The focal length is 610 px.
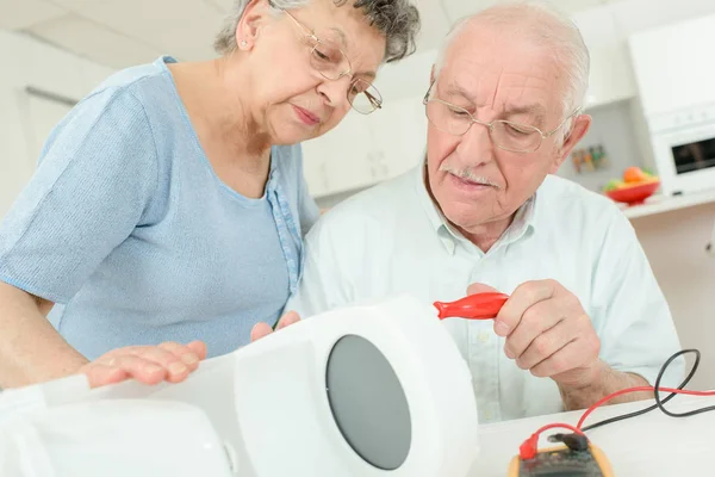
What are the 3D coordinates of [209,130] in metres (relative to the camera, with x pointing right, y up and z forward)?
(-0.25, 0.19, 1.06)

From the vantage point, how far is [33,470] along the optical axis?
367 millimetres

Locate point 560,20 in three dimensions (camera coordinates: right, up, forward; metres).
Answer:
(0.35, 0.38, 1.07)

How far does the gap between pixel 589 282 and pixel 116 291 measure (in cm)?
81

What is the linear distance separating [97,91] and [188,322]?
1.32ft

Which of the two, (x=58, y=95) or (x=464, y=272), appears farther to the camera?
(x=58, y=95)

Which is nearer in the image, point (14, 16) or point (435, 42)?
point (14, 16)

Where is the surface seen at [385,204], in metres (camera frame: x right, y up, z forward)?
(0.06, 0.07, 1.23)

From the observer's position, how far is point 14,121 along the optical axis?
3.46 meters

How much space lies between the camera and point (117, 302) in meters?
0.99

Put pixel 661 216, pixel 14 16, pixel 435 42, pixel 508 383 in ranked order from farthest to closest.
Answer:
pixel 435 42, pixel 14 16, pixel 661 216, pixel 508 383

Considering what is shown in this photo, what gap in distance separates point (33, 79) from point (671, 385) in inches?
149

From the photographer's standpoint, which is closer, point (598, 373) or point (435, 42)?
point (598, 373)

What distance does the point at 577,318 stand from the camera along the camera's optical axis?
30.0 inches

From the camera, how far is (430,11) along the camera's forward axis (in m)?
4.01

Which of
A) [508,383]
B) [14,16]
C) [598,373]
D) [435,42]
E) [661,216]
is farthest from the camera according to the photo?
[435,42]

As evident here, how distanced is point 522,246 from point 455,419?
28.3 inches

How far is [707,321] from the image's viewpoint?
1.91m

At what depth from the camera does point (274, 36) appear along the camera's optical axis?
1059 mm

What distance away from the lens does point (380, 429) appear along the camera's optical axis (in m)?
0.52

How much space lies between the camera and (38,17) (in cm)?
341

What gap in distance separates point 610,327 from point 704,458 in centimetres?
51

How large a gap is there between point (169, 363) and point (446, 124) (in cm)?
71
